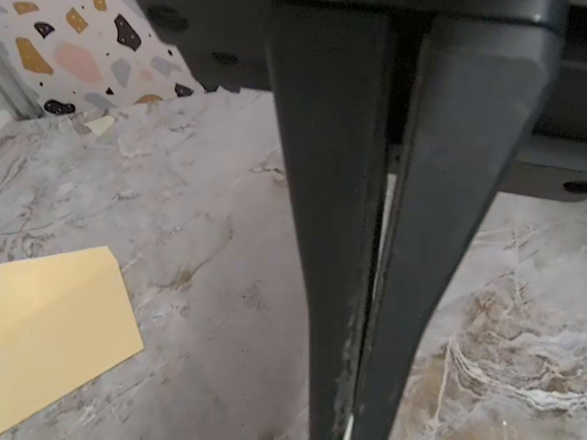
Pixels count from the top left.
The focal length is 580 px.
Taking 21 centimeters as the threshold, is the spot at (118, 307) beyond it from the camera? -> yes
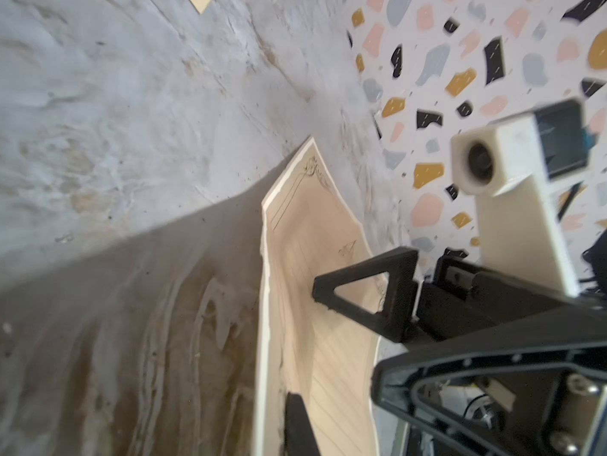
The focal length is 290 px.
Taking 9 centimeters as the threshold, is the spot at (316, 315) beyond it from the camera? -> yes
